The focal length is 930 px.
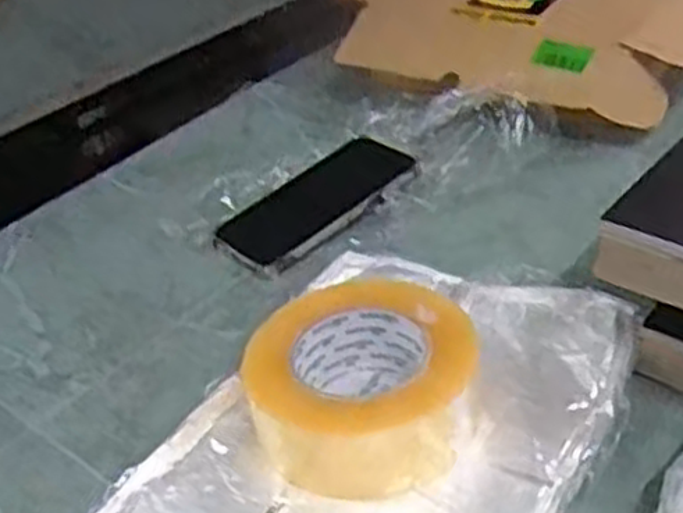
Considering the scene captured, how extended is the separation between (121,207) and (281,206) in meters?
0.157

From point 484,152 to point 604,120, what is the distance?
0.102 meters

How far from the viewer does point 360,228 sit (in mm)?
738

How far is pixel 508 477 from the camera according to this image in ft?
1.619

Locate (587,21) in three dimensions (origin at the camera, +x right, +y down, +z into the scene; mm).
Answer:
(219, -209, 829)

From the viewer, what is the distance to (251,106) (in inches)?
37.09

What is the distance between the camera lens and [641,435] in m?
0.527

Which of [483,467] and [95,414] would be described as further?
[95,414]

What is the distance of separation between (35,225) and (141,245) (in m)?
0.125

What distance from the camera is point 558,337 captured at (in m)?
0.576

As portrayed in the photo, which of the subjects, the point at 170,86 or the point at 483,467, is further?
the point at 170,86

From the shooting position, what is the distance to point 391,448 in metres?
0.509

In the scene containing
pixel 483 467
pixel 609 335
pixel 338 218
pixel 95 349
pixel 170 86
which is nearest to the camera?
pixel 483 467

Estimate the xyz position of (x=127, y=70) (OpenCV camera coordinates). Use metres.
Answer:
(-0.332, -0.289, 1.463)

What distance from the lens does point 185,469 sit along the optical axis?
21.02 inches

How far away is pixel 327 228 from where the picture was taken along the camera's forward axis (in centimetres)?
73.8

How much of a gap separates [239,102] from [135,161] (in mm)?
126

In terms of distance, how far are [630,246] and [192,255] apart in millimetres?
358

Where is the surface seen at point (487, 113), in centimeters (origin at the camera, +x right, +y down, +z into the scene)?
(12.3, -12.1, 78.8)

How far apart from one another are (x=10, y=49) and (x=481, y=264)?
1051mm

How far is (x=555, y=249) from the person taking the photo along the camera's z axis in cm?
72.1

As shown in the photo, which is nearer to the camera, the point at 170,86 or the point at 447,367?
the point at 447,367

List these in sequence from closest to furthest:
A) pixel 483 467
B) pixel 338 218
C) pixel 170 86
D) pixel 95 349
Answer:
pixel 483 467, pixel 95 349, pixel 338 218, pixel 170 86
